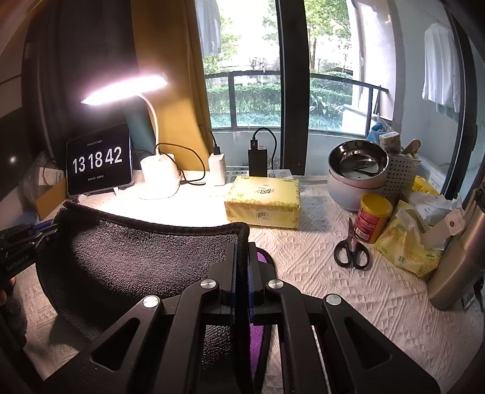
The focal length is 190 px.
How far is the yellow tissue box at (255, 200) from where the picture was taken in millimeters? Leave out the unit. -> 286
How wide is the yellow tissue box at (255, 200), so I know how far to open the claw in millimeters? Leave out the unit. -> 116
Estimate the distance between the camera and the clock at (98, 159). I need it in millimeters. Leave out the unit. -> 413
